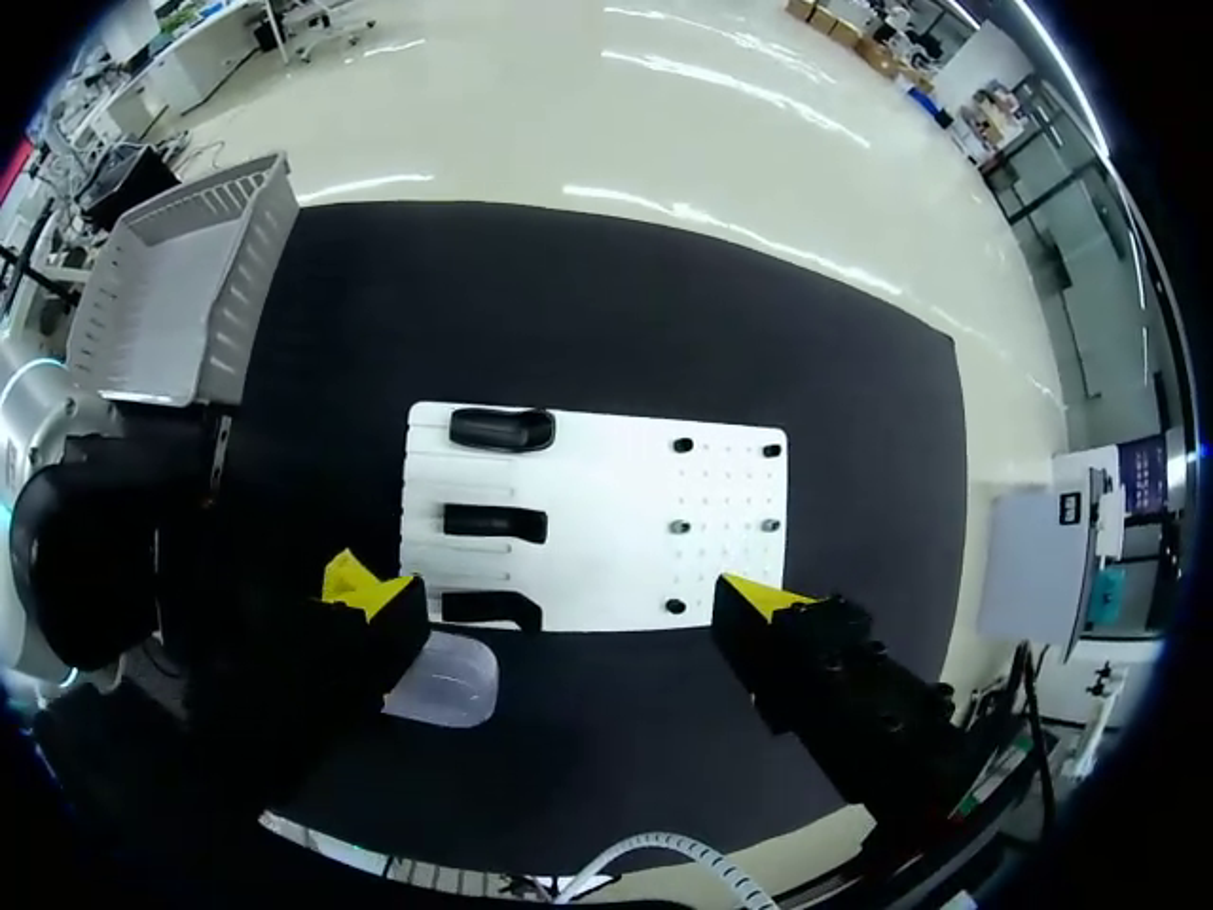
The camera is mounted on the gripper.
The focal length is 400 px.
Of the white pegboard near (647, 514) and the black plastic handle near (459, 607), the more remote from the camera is the white pegboard.
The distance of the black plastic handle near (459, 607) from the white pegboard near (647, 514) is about 14 cm.
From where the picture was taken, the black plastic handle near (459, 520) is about 24 cm away.
